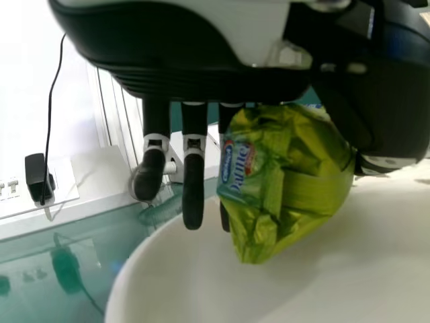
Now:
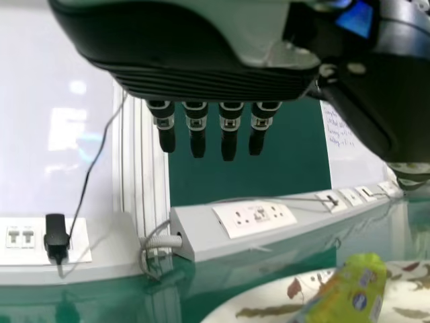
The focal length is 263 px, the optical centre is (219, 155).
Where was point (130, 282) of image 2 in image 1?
[124, 213]
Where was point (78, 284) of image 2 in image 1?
[68, 224]
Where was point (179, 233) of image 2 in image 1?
[172, 159]
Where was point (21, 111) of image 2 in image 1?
out of view
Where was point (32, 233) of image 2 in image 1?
[17, 182]
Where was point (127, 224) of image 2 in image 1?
[115, 156]
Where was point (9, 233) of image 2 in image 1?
out of view
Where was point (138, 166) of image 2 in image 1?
[120, 97]
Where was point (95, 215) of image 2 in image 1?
[80, 154]
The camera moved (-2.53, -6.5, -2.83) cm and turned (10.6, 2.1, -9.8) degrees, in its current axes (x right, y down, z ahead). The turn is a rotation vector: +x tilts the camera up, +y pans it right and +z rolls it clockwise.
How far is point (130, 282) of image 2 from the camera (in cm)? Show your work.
In image 1: (124, 213)
Lens distortion: too large to triangulate
Estimated depth ≈ 29.9 cm
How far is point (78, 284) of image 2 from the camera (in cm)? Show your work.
In image 1: (68, 224)
Lens distortion: too large to triangulate
Estimated depth ≈ 27.7 cm
